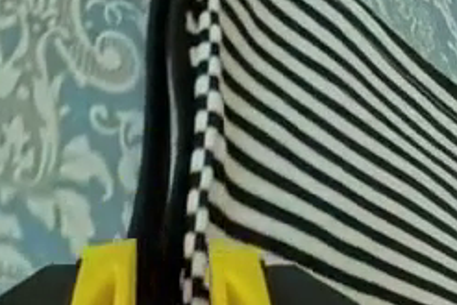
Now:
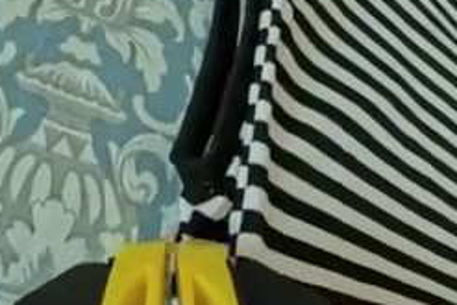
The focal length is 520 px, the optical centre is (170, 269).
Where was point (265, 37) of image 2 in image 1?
[198, 181]
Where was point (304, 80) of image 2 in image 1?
[241, 212]
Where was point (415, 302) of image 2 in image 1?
out of view
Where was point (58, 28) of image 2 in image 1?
out of view
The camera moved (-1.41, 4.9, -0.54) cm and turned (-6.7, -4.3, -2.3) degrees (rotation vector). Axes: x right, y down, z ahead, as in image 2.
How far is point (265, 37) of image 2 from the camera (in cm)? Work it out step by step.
In image 1: (198, 181)
Lens distortion: too large to triangulate
Estimated depth ≈ 23.5 cm
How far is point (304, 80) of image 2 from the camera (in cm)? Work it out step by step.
In image 1: (241, 212)
Lens distortion: too large to triangulate
Estimated depth ≈ 25.9 cm
